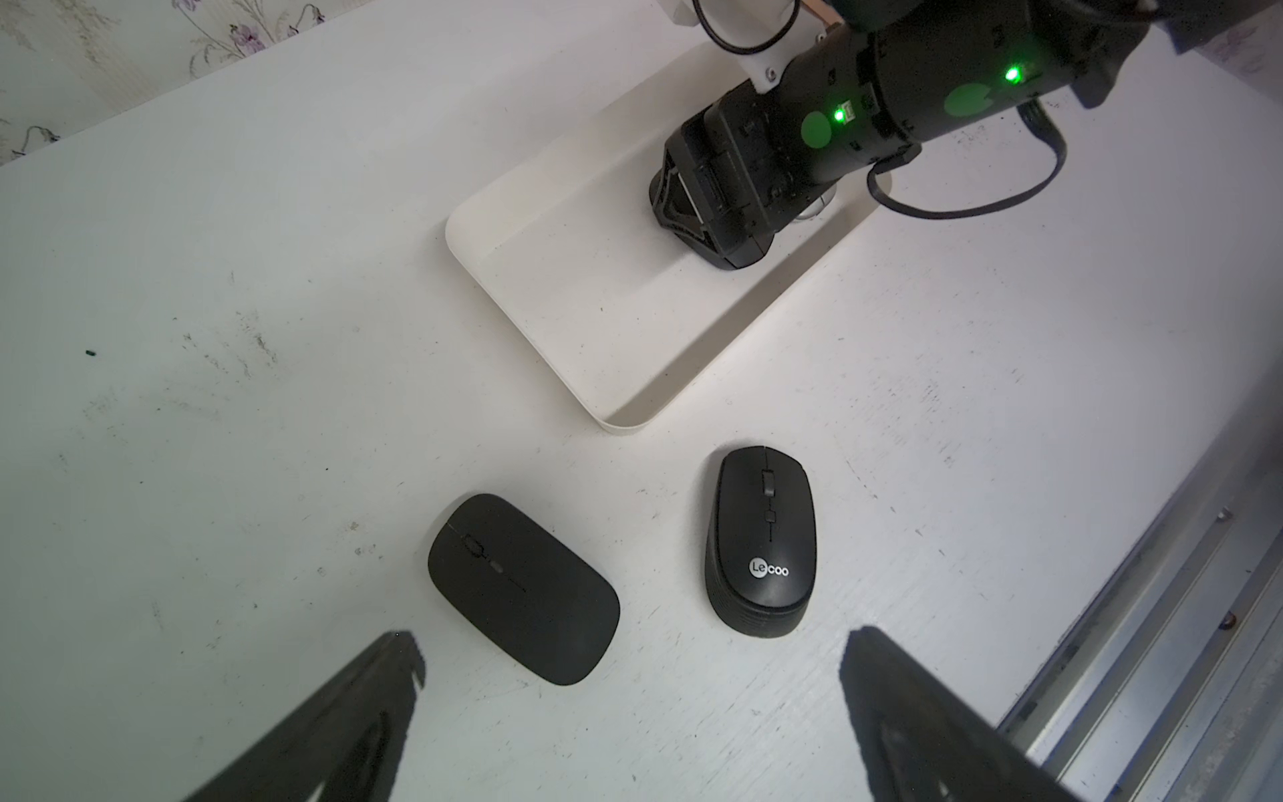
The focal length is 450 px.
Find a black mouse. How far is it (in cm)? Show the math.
Location: (759, 555)
Endpoints: (708, 539), (816, 544)
Size in the image = sqrt((816 - 708)^2 + (544 - 539)^2) = 108 px
Actual size: about 5.9 cm
Distance from the camera = focal length * actual size / size in the image = 450 * 5.9 / 108 = 24.6 cm
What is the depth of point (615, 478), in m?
0.282
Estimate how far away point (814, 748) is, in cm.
24.0
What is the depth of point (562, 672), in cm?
23.4
